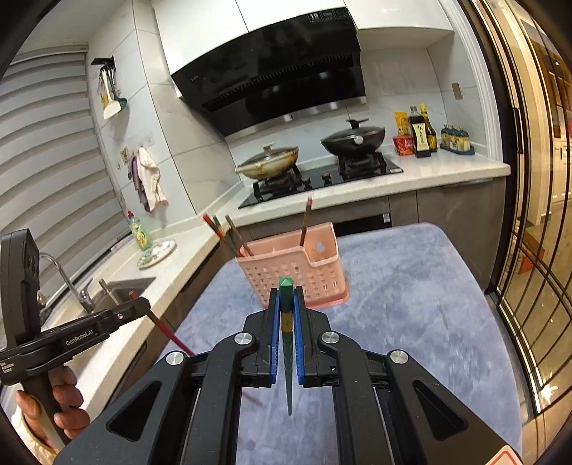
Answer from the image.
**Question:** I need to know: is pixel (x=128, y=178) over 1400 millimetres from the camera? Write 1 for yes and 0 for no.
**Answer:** 0

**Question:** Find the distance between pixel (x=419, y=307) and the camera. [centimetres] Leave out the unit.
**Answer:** 33

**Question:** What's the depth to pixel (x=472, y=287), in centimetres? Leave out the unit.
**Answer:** 30

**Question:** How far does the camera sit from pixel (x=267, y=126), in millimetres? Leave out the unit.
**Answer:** 1191

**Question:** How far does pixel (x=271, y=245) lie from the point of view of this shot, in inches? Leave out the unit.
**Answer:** 17

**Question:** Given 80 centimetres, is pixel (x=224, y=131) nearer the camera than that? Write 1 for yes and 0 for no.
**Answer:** 0

